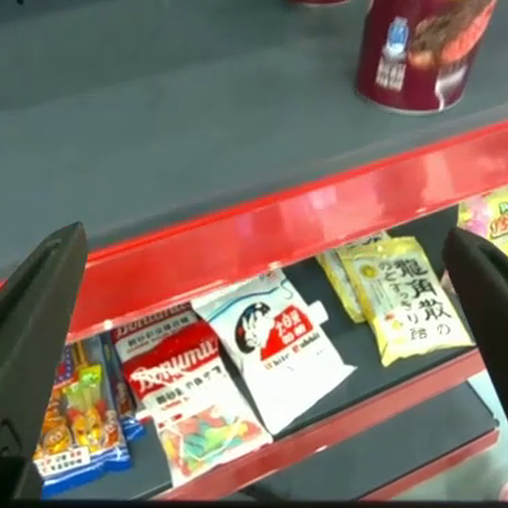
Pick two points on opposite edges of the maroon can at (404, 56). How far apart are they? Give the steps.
True size ≈ 5.9 cm
Edge pixels: (360, 56), (473, 56)
Size in pixels = 473 − 360 = 113 px
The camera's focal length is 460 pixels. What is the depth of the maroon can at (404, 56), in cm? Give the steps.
Depth = focal length × true size / size in pixels = 460 × 5.9 / 113 = 24.0 cm
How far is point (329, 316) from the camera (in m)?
0.660
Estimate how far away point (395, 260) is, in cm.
69.2
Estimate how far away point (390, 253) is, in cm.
70.0
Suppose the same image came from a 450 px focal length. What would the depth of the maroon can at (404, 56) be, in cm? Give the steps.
Depth = focal length × true size / size in pixels = 450 × 5.9 / 113 = 23.5 cm
